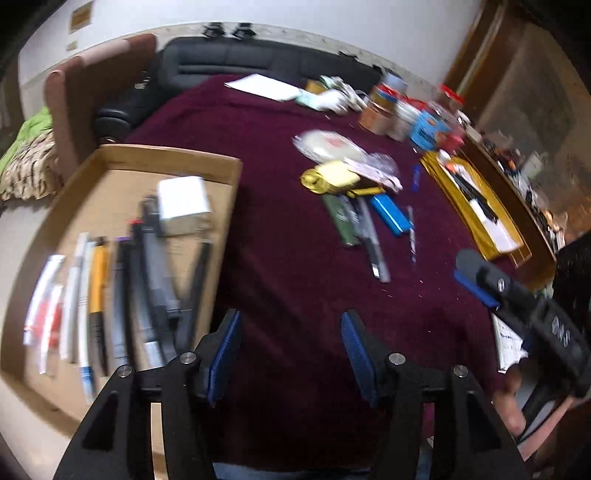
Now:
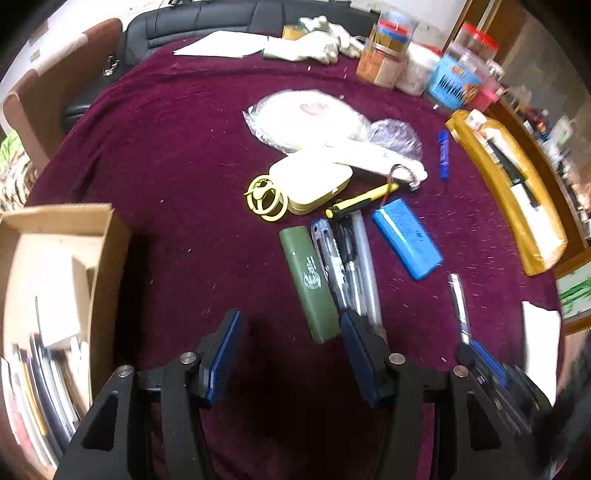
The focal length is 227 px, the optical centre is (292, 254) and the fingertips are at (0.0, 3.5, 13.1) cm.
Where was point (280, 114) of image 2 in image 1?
[314, 142]
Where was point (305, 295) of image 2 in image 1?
[339, 223]
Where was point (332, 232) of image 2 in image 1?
[350, 203]
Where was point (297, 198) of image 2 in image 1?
[332, 183]
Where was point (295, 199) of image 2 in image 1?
[331, 182]
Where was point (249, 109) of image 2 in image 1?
[295, 136]
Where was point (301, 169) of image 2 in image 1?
[334, 169]
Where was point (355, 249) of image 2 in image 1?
[362, 213]
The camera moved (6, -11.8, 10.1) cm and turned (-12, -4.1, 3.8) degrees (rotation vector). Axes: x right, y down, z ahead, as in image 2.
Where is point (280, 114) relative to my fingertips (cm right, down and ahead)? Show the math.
Match in image 1: (314, 142)
Lens distortion: too large to triangulate
Depth ≈ 19.4 cm
Right of the camera ≈ -1.2 cm
Down from the camera ≈ -13.9 cm
Offset = (right, down, depth) - fingertips = (-1.2, -13.9, 19.4) - (0.0, 3.5, 13.1) = (-1.2, -17.4, 6.3) cm
Would closing now pinch that exact spot? no
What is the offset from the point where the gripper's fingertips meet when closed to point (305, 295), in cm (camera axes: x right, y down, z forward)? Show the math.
Match in image 1: (339, 223)
Lens distortion: small
With the camera's turn undone = (339, 223) rotated by (12, 4.1, -3.8) degrees = (355, 167)
Disparity in y = 167 - 295 = -128 px
Pixels from centre = 167 - 254 = -87 px
Depth = (focal length * move down - pixels from centre * move ahead) / disparity = (227 * (-11.8) - (-87) * 10.1) / (-128) = (-2678.6 - (-878.7)) / (-128) = -1799.9 / (-128) = 14.1 cm
Right of the camera = (x - centre x) * depth / focal length = (305 - 292) * 14.1 / 227 = 0.8 cm
Down from the camera = (y - centre y) * depth / focal length = (295 - 254) * 14.1 / 227 = 2.5 cm
Offset = (right, down, depth) - fingertips = (0.8, 2.5, 14.1) - (0.0, 3.5, 13.1) = (0.8, -1.0, 1.0) cm
Would closing now pinch that exact spot? maybe
